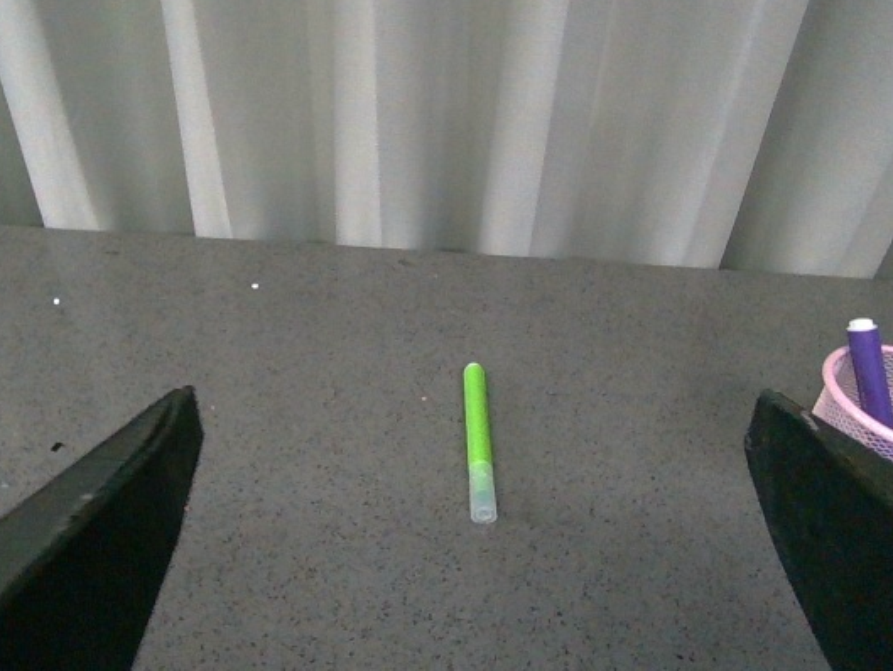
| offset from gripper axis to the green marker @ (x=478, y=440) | Right by 0.038 metres, then down by 0.248 metres. |
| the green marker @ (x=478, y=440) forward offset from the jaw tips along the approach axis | 0.254 metres. |
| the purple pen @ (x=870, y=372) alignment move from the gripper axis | Right by 0.261 metres, then down by 0.174 metres. |
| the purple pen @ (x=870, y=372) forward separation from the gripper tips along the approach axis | 0.231 metres. |
